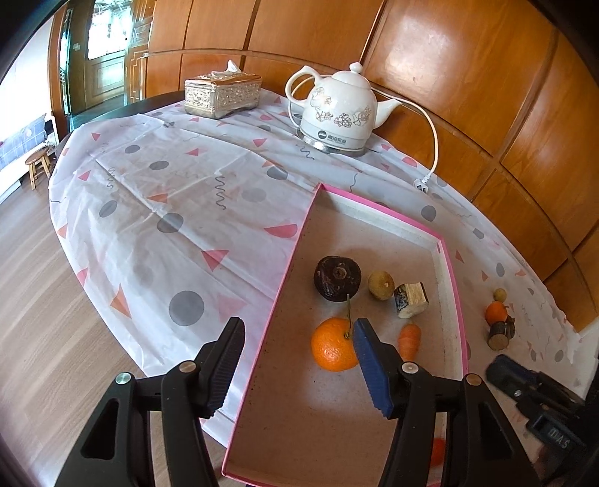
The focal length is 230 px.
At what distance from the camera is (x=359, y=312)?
0.665 ft

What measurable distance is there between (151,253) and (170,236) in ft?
0.087

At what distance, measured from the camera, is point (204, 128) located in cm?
37.5

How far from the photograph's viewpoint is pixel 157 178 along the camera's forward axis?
25.8 centimetres

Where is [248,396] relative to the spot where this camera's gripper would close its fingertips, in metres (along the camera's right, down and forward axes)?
(-0.034, 0.059, 0.007)

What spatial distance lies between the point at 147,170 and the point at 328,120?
0.321m

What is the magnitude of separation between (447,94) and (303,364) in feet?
1.876

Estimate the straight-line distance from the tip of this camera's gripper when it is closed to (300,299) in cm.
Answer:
6.6

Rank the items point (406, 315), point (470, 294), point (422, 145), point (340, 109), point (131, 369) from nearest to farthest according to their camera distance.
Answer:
point (131, 369)
point (406, 315)
point (470, 294)
point (340, 109)
point (422, 145)

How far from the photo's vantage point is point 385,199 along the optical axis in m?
0.343

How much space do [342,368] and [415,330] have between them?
85 mm

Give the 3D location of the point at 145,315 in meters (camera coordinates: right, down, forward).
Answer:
(-0.131, 0.047, 0.163)

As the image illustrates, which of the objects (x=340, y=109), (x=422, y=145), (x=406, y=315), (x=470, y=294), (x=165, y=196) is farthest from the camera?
(x=422, y=145)

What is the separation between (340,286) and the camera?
189mm

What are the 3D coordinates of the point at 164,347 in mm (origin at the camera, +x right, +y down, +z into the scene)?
(-109, 70, 156)

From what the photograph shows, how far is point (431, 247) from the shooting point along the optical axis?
11.20 inches

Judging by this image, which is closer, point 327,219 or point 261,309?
point 261,309

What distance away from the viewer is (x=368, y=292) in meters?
0.219

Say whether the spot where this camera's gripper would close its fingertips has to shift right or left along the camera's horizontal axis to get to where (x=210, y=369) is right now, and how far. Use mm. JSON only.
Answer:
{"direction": "left", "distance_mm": 31}

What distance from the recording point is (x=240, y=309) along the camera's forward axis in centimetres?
18.0

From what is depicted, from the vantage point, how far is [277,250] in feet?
0.749

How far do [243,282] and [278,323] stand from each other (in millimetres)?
48

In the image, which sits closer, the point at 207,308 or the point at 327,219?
the point at 207,308

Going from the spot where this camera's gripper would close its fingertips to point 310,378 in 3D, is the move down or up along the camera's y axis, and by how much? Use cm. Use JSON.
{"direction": "down", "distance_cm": 5.3}

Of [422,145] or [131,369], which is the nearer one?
[131,369]

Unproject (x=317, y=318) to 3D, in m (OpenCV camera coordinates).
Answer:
(0.017, 0.048, 0.190)

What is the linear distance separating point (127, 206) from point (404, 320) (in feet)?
1.093
